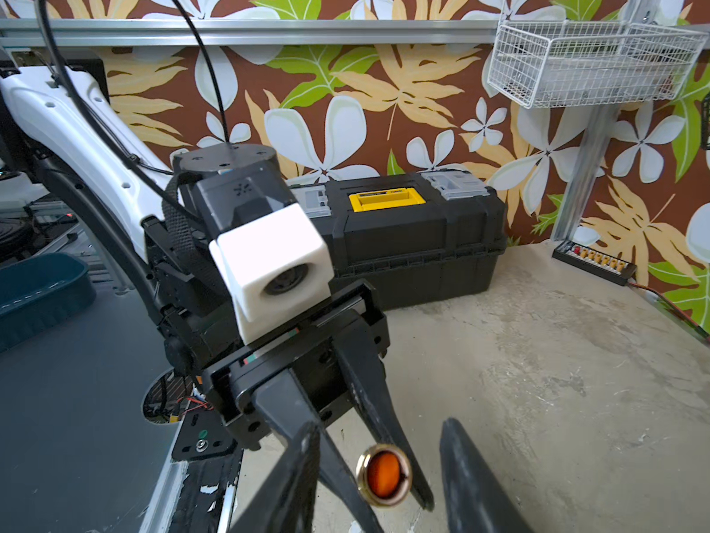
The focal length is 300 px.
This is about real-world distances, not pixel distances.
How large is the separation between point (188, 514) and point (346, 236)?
0.352 m

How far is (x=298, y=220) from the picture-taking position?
10.5cm

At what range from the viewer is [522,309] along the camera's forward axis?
0.528 meters

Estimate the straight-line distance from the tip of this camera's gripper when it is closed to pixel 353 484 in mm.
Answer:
43

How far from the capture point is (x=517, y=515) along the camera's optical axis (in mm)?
58

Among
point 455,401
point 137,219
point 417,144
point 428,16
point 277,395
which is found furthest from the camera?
point 417,144

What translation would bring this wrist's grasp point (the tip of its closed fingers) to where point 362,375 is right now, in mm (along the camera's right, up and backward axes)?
(-4, 1, -53)

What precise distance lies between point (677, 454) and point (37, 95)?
723 mm

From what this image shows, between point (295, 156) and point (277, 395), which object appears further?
point (295, 156)

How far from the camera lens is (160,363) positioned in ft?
1.622

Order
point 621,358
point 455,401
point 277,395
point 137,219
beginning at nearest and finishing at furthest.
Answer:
1. point 277,395
2. point 137,219
3. point 455,401
4. point 621,358

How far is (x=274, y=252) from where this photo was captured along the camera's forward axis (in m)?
0.100

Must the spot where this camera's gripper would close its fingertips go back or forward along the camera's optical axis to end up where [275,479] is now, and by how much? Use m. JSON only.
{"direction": "back", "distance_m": 0.024}

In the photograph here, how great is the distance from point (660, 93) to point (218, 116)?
0.729 meters

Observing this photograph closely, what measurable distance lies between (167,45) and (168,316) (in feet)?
1.310

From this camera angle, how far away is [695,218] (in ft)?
1.533

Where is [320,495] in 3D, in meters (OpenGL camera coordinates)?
(-0.037, -0.234, -0.332)

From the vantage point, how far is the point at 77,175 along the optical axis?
1.031ft

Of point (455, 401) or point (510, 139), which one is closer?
point (455, 401)

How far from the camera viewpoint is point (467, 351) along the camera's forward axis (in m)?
0.467

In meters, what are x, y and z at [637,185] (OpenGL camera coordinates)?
(0.573, 0.152, -0.559)

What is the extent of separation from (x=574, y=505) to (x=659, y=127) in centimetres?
61.5

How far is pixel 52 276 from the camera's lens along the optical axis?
2.212 ft

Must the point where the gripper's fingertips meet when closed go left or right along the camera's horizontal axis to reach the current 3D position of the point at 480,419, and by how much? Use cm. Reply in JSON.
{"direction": "right", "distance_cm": 15.7}

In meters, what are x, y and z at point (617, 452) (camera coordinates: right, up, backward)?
(0.313, -0.207, -0.331)

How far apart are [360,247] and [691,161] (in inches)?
22.94

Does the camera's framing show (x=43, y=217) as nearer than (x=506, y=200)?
No
